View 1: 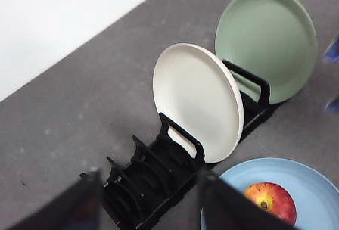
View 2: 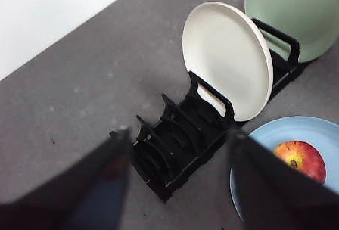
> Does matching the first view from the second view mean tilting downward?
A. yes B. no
B
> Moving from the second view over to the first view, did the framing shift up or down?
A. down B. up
B
